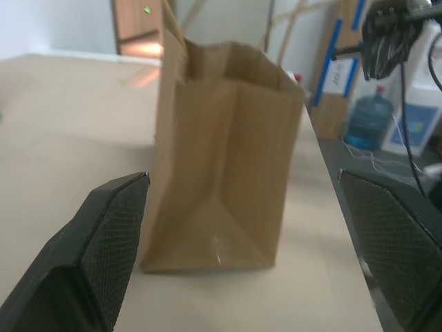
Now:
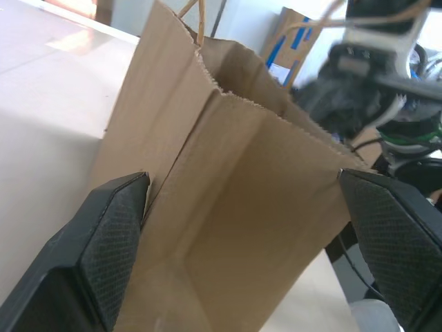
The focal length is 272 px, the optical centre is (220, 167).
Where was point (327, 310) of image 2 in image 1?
[325, 250]
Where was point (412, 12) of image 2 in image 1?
out of view
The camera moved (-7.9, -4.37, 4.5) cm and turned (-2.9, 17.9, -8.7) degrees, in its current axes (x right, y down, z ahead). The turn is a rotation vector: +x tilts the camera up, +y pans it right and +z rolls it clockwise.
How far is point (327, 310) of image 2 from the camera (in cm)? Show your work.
Match in image 1: (325, 250)
Lens distortion: small
Corrected for the turn = (325, 250) rotated by (2.9, -17.9, 8.7) degrees = (223, 238)
Parallax in x = 223 − 327 = -104 px
Pixels from centre = 223 − 220 = 3 px
Depth = (focal length × move right − pixels from centre × move ahead) ÷ parallax = (272 × (-7.9) − 3 × 4.5) ÷ (-104) = (-2148.8 − 13.5) ÷ (-104) = -2162.3 ÷ (-104) = 20.8 cm
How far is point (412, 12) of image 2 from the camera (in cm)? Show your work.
Match in image 1: out of view, so can't triangulate
Depth ≈ 15.8 cm
